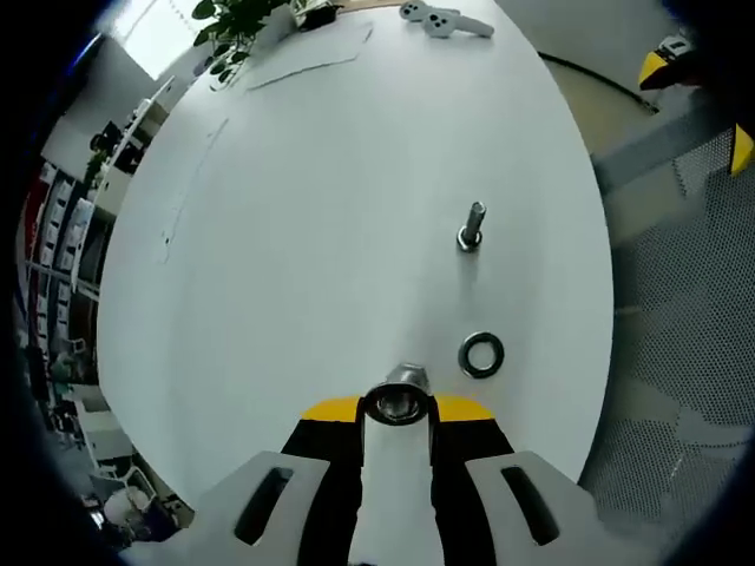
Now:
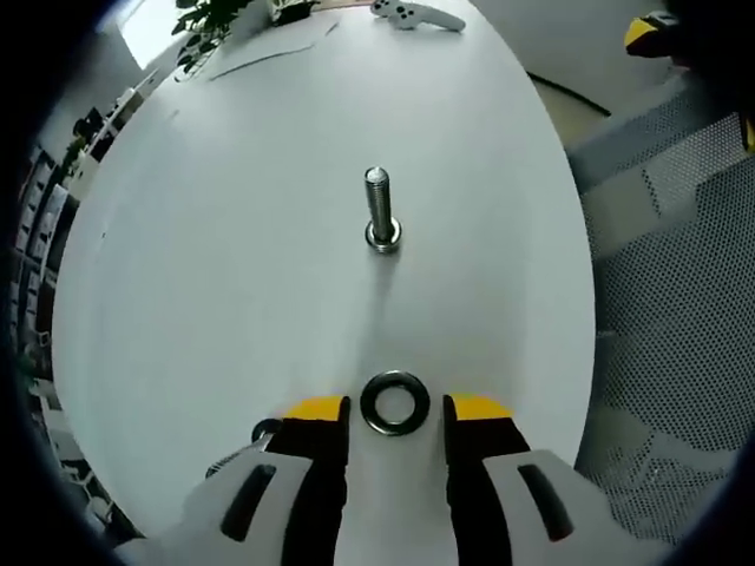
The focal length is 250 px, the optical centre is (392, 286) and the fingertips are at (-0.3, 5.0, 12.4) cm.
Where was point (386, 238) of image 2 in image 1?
[471, 240]
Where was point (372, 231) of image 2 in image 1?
[461, 235]
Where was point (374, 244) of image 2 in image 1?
[462, 245]
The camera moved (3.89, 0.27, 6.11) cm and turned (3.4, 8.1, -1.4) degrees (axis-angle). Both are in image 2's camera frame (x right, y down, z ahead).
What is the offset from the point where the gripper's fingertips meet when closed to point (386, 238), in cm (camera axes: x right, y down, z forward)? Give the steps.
Match in image 1: (471, 240)
Lens distortion: too large to triangulate
Depth by eye ≈ 13.4 cm
Right of the camera = (x − centre x) × depth / focal length = (386 − 392) × 13.4 / 250 = -0.3 cm
Down from the camera = (y − centre y) × depth / focal length = (238 − 286) × 13.4 / 250 = -2.6 cm
Offset = (right, down, depth) − fingertips = (-0.3, -2.6, 13.4) − (-0.3, 5.0, 12.4) = (0.0, -7.6, 1.0) cm
Between the fingers? no
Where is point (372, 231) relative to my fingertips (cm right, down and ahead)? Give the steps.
Match in image 1: (461, 235)
Lens distortion: small
With the camera's turn undone = (461, 235) rotated by (-3.4, -8.1, 1.4) degrees = (425, 253)
Parallax in x = 425 − 372 = 53 px
Pixels from centre = 425 − 392 = 33 px
Depth = (focal length × move right − pixels from centre × move ahead) / parallax = (250 × 3.89 − 33 × 6.11) / 53 = (972.5 − 201.63) / 53 = 770.87 / 53 = 14.5 cm
Right of the camera = (x − centre x) × depth / focal length = (372 − 392) × 14.5 / 250 = -1.2 cm
Down from the camera = (y − centre y) × depth / focal length = (231 − 286) × 14.5 / 250 = -3.2 cm
Offset = (right, down, depth) − fingertips = (-1.2, -3.2, 14.5) − (-0.3, 5.0, 12.4) = (-0.9, -8.2, 2.1) cm
Between the fingers? no
